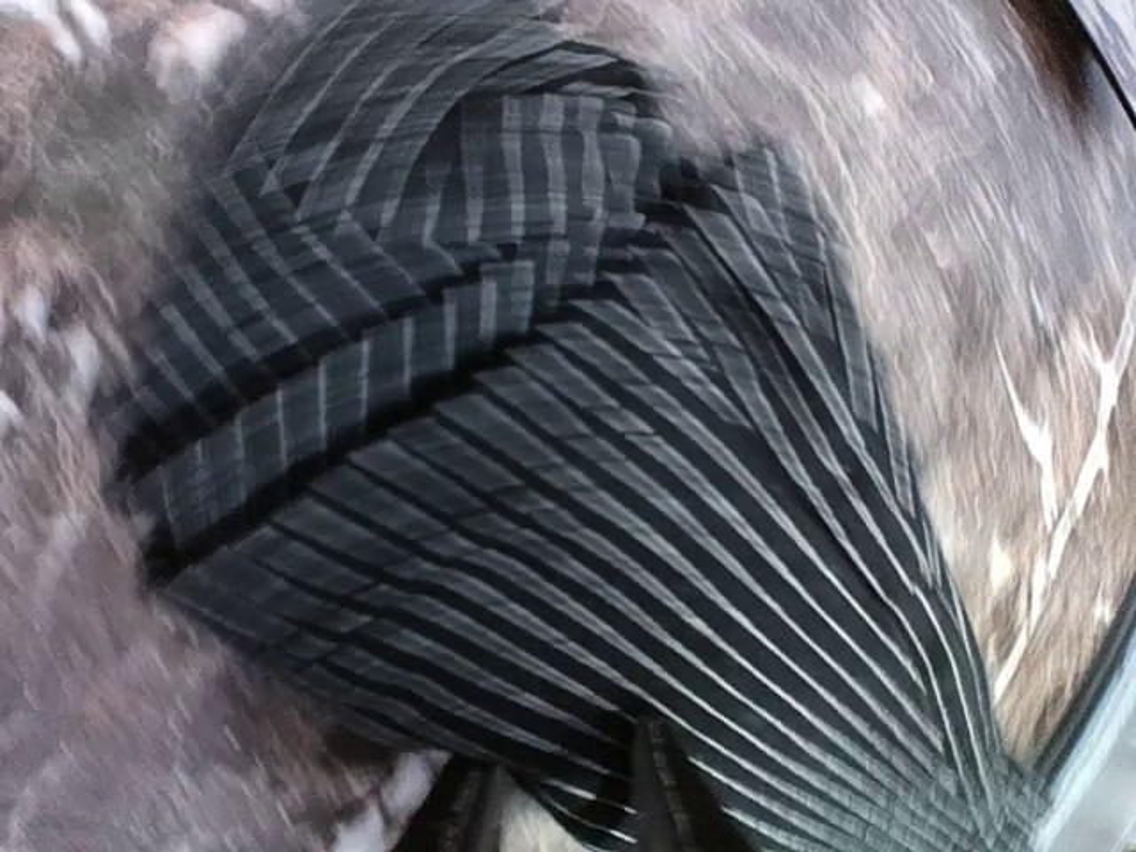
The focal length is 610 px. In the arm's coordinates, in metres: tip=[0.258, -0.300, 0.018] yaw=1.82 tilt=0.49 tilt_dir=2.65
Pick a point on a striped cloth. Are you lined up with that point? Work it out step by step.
Striped cloth: pixel (519, 448)
Spot straight below the gripper: (558, 737)
Error right in the picture ≈ -0.006 m
Error up in the picture ≈ 0.051 m
Picture right, in the arm's axes = (cos(yaw), sin(yaw)) = (cos(1.82), sin(1.82)) = (-0.247, 0.969)
Picture up, in the arm's axes = (-sin(yaw), cos(yaw)) = (-0.969, -0.247)
Move = error right · picture right + error up · picture up = -0.006 · (-0.247, 0.969) + 0.051 · (-0.969, -0.247) = (-0.048, -0.018) m
New position = tip + move = (0.258, -0.300) + (-0.048, -0.018) = (0.210, -0.318) m
Length of the move = √((-0.048)² + (-0.018)²) = 0.051 m
Lined up (within 0.02 m)? 0.051 ≥ 0.02, so no
